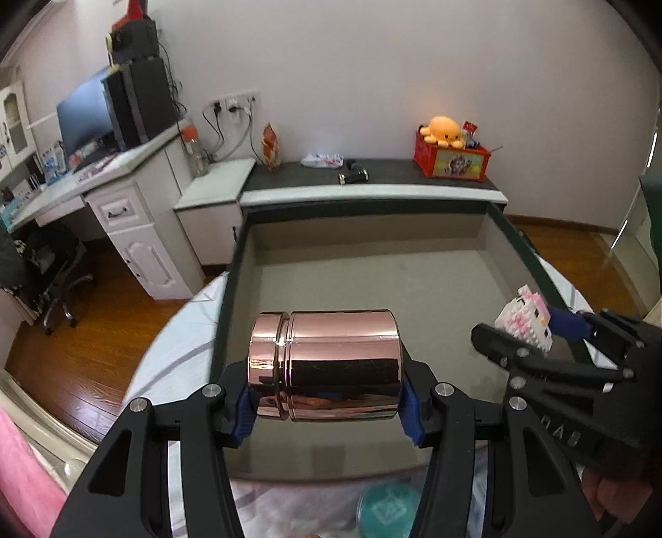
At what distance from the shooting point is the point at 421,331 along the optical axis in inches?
8.46

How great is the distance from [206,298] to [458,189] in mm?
1093

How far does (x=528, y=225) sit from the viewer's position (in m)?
1.487

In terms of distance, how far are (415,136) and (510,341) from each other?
1286 millimetres

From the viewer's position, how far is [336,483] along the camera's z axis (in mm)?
99

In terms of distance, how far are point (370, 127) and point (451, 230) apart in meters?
1.051

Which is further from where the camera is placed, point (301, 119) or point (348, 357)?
point (301, 119)

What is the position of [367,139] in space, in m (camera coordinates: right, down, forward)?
(0.183, -0.638, 1.157)

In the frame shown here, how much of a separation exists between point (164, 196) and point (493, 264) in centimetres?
110.2

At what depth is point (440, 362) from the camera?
19.3cm

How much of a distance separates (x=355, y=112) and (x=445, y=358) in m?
1.182

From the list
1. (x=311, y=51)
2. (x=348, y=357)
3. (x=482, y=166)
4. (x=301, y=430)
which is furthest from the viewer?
(x=482, y=166)

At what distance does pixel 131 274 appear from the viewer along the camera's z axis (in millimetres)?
1278

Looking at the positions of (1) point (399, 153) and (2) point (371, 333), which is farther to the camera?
(1) point (399, 153)

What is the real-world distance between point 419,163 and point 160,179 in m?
1.171

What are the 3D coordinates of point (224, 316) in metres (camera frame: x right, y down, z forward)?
(-0.079, 0.035, 0.180)

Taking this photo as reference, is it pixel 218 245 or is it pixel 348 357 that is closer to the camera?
pixel 348 357

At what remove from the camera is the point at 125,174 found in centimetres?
65.2

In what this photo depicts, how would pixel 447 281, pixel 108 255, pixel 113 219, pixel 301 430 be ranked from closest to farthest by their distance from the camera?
pixel 301 430
pixel 447 281
pixel 113 219
pixel 108 255

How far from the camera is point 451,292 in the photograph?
243mm

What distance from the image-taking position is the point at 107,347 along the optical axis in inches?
36.55

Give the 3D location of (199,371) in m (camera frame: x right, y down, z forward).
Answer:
(-0.114, 0.089, 0.193)

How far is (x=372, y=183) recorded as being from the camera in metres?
1.020
